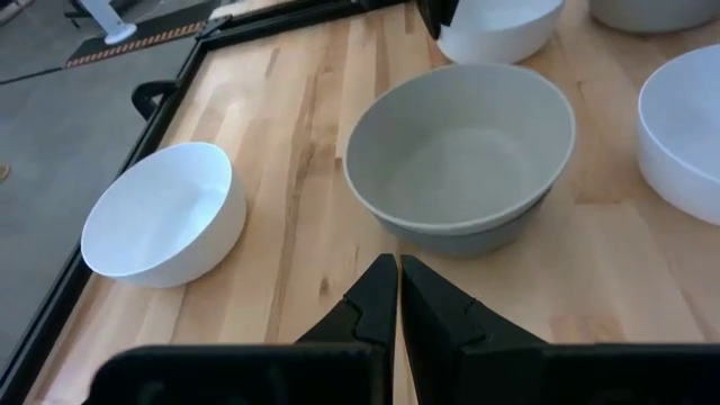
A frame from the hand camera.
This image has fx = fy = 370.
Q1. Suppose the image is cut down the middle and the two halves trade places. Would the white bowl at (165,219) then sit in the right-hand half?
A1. Yes

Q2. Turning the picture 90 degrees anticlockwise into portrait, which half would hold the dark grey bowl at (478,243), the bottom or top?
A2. Top

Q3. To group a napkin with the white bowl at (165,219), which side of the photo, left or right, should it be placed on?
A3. Left

